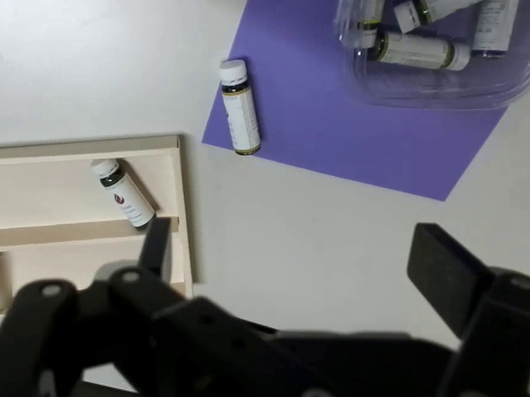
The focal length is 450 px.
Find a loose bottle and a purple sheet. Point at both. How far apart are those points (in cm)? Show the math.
Loose bottle: pixel (240, 113), depth ≈ 36.5 cm
Purple sheet: pixel (365, 145), depth ≈ 41.6 cm
Offset across the image ≈ 12.2 cm
Depth offset = 41.6 − 36.5 = 5.1 cm
Total distance = √(offset across the image² + depth offset²) = √(12.2² + 5.1²) = 13.2 cm
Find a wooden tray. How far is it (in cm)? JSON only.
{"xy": [8, 199], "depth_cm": 41.6}
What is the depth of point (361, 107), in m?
0.397
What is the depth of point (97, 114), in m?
0.382
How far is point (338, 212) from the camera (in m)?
0.455
